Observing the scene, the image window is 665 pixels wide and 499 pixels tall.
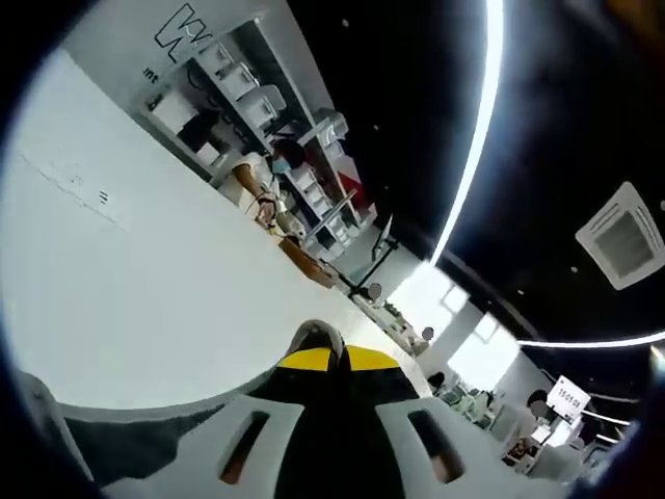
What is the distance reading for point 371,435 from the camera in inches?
1.93

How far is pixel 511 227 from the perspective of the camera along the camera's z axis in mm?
2230

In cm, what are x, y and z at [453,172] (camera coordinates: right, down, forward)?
(150.9, -98.7, 241.4)

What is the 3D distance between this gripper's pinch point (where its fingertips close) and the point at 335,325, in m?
0.483

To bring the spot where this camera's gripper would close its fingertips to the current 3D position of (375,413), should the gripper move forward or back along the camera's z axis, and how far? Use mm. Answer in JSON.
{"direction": "back", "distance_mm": 68}

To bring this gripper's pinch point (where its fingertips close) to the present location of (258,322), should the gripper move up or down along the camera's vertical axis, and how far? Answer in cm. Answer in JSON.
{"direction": "down", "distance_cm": 4.7}

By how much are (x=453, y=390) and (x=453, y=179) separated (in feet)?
14.070

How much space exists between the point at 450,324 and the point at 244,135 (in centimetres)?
522.8

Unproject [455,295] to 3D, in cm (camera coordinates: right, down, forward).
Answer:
(277.6, 108.7, 449.1)

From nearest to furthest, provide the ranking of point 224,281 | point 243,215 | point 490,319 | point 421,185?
point 224,281
point 243,215
point 421,185
point 490,319

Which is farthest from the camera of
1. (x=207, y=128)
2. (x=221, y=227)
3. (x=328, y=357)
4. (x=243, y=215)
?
(x=207, y=128)

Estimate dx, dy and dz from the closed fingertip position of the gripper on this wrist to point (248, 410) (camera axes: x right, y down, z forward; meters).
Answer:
(-0.026, 0.002, -0.071)

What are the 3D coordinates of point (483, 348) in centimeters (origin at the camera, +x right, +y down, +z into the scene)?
(346.7, 234.3, 391.1)

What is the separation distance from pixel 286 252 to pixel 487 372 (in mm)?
5473

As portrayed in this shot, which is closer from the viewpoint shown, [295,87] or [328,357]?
[328,357]

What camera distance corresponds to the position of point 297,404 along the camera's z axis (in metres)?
0.060

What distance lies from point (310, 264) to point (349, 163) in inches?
131.02

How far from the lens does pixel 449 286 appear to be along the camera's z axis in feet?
15.056

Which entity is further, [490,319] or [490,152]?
[490,319]

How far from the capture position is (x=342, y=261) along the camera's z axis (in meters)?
4.922

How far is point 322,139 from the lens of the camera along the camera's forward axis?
241.2cm

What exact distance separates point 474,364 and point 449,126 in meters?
4.868

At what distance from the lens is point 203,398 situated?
99 millimetres

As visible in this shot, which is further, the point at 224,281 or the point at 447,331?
the point at 447,331

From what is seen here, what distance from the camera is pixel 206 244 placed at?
0.321 meters

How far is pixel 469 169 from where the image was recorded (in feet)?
6.236

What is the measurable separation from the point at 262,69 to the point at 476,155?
228.0 centimetres
